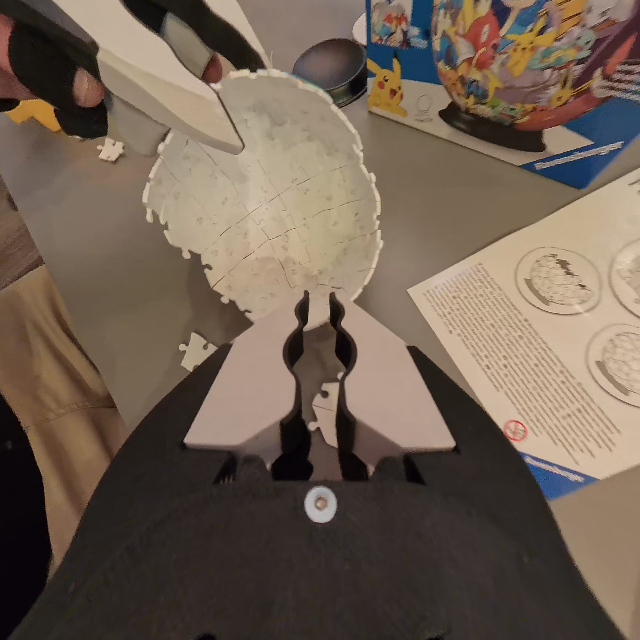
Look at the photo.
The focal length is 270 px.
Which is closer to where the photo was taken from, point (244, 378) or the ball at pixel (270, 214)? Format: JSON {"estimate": "point (244, 378)"}
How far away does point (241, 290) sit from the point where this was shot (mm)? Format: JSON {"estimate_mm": 189}
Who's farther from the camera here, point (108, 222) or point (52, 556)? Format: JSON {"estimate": "point (108, 222)"}
